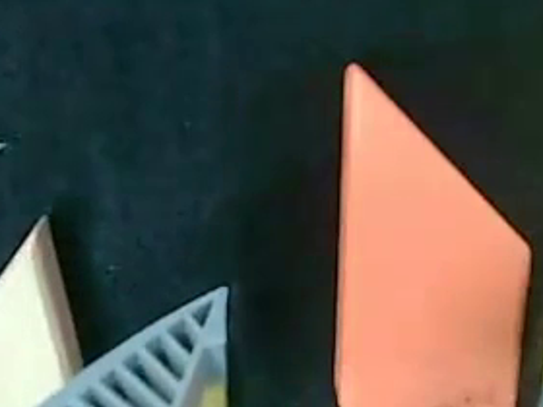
From the camera, how far is the spot at pixel 121,280?
0.126 m

depth from camera for the orange parallelogram located at 419,233
0.120 m

Depth estimate for the spot at pixel 134,252, please.
0.125 m

How far is the spot at pixel 231,245 from me, looking through this camera?
0.124 m

Please report the distance between the lens and the spot at pixel 371,336.
0.124 m

Next, the distance between the spot at pixel 357,59 and the orange parallelogram located at 419,233.
0.025 m

Depth of the spot at pixel 74,264 from the viewer?
0.125 m

From the camera's point of view, is the spot at pixel 357,59 more than 0.07 m away?
Yes

